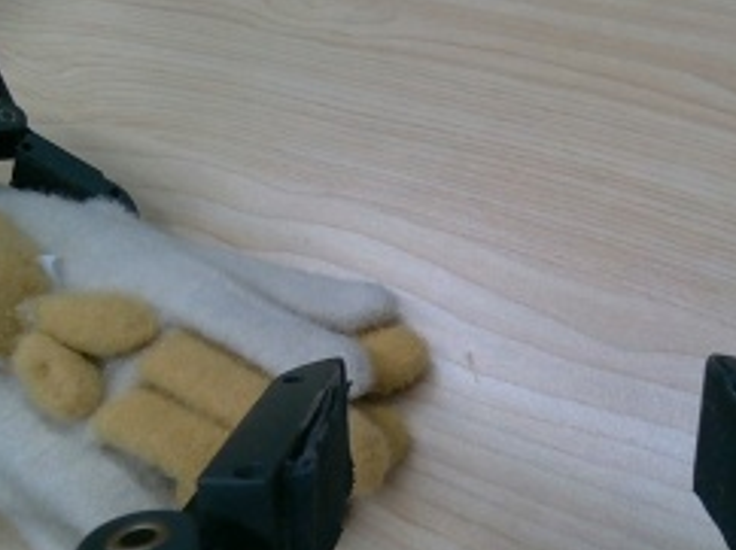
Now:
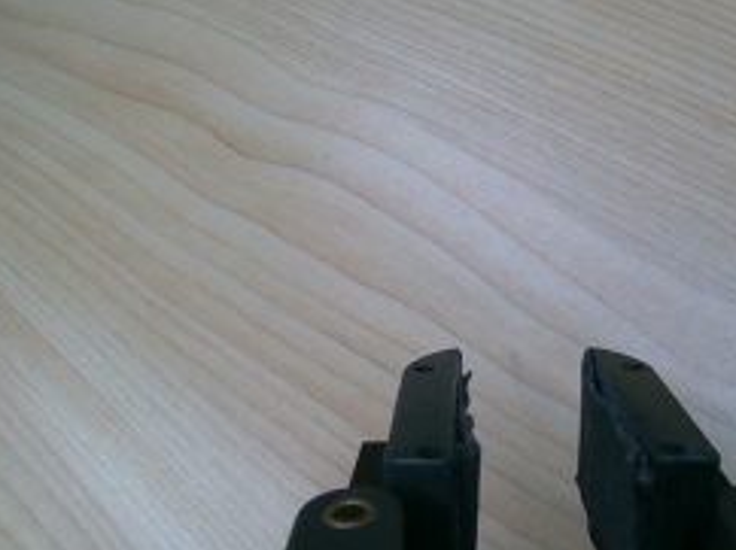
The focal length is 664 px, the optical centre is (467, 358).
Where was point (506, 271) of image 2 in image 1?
[457, 299]
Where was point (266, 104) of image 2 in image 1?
[255, 210]
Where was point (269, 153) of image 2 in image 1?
[261, 243]
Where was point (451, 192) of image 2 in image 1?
[408, 251]
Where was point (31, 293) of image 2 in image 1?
hidden
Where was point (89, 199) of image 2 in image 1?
hidden
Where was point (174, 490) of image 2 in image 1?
hidden
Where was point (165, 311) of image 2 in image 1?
hidden
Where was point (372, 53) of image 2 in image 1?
[335, 165]
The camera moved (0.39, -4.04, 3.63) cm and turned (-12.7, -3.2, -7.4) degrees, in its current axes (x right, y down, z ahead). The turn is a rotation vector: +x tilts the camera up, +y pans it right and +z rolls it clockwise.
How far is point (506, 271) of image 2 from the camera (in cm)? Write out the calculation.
In image 1: (457, 299)
Lens distortion: small
Without the rotation = (457, 299) rotated by (12.7, 3.2, 7.4) degrees = (512, 147)
Disparity in y = 147 - 271 = -124 px
Pixels from centre = 147 - 358 = -211 px
Depth = (focal length * move down - pixels from centre * move ahead) / disparity = (664 * (-4.04) - (-211) * 3.63) / (-124) = (-2682.56 - (-765.93)) / (-124) = -1916.63 / (-124) = 15.5 cm
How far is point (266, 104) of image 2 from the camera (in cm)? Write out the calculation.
In image 1: (255, 210)
Lens distortion: small
Without the rotation = (255, 210) rotated by (12.7, 3.2, 7.4) degrees = (311, 22)
Disparity in y = 22 - 104 = -82 px
Pixels from centre = 22 - 358 = -336 px
Depth = (focal length * move down - pixels from centre * move ahead) / disparity = (664 * (-4.04) - (-336) * 3.63) / (-82) = (-2682.56 - (-1219.68)) / (-82) = -1462.88 / (-82) = 17.8 cm
